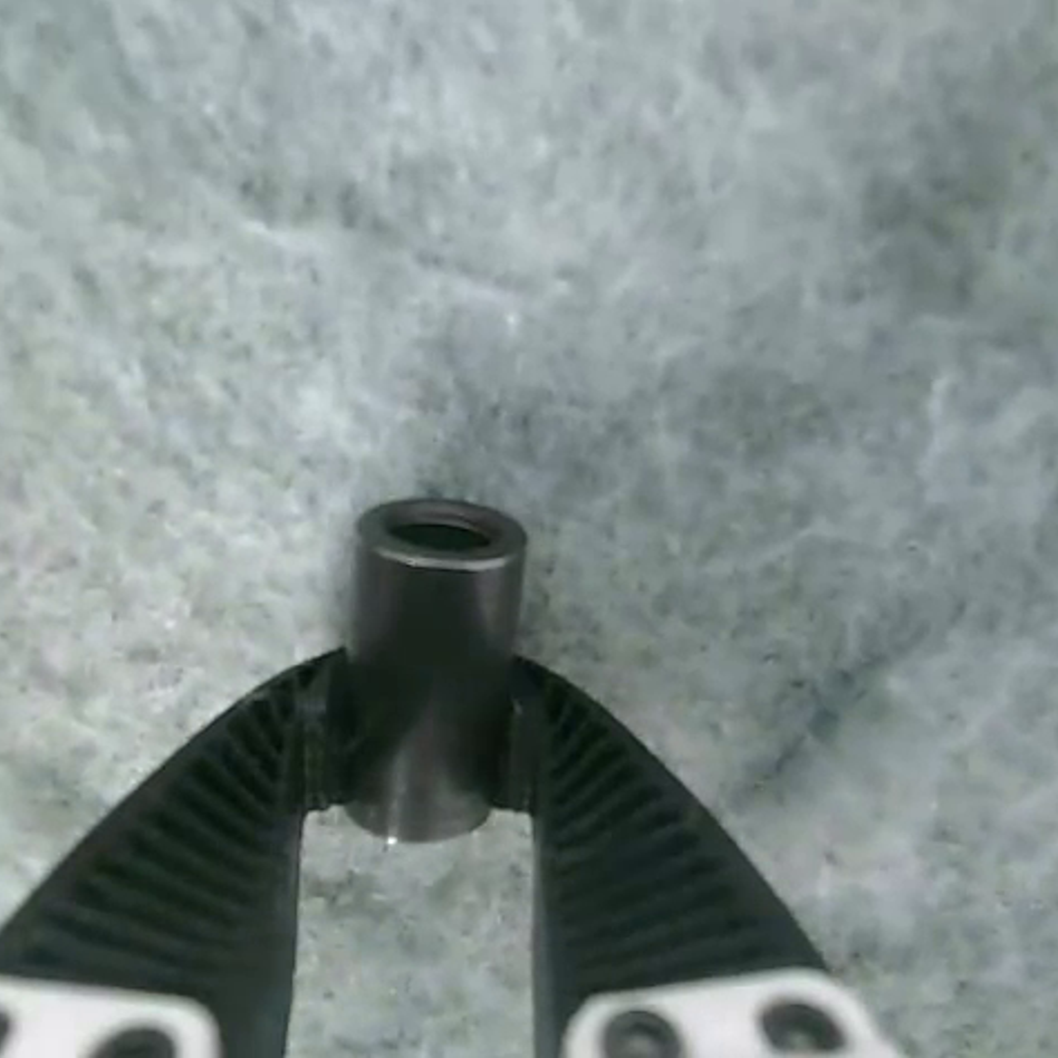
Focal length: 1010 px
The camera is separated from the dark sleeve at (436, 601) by 101mm.
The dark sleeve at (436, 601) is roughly 17mm across.
